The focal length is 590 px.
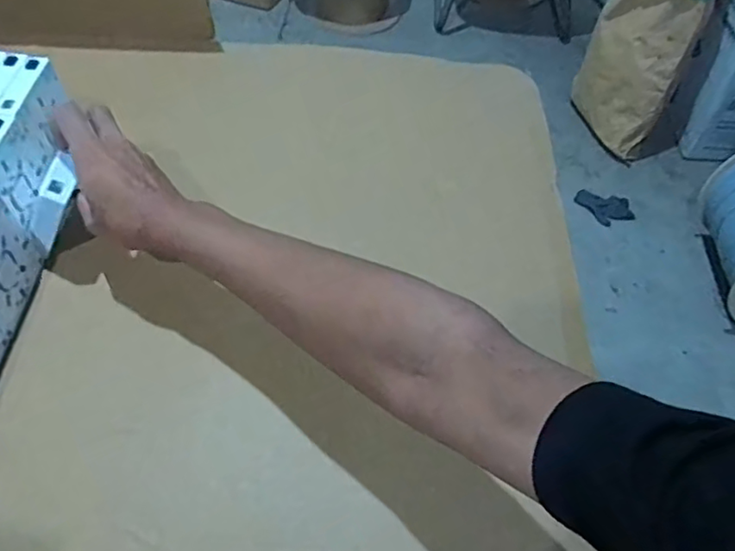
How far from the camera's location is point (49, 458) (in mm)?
428

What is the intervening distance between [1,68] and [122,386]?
332 millimetres

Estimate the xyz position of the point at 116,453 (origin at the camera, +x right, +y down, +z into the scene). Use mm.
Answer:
(-183, 131, 430)

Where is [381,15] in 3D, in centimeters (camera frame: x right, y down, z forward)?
(5.3, -88.6, 210.9)

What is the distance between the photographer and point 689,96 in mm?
1674

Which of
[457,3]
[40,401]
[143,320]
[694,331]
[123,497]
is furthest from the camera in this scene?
[457,3]

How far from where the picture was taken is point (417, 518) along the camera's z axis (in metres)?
0.40

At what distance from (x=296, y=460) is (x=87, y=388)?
0.17 meters

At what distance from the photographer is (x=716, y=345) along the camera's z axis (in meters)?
1.33

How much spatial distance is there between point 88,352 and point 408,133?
0.40m

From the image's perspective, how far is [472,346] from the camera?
30.4 cm

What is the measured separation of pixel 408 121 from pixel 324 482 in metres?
0.42

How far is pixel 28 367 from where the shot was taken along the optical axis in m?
0.48

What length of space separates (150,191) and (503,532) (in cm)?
36.2

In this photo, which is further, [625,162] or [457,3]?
[457,3]

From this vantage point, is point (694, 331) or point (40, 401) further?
point (694, 331)

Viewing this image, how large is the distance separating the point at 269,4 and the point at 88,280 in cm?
187.1

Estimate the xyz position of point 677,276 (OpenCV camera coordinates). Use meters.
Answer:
(0.795, 0.005, 1.478)

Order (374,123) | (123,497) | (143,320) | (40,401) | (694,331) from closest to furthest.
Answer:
(123,497) < (40,401) < (143,320) < (374,123) < (694,331)

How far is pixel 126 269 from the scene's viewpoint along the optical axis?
54.3 cm

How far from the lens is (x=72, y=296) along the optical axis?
0.53 m

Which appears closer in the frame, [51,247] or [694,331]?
[51,247]

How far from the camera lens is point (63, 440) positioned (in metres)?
0.44
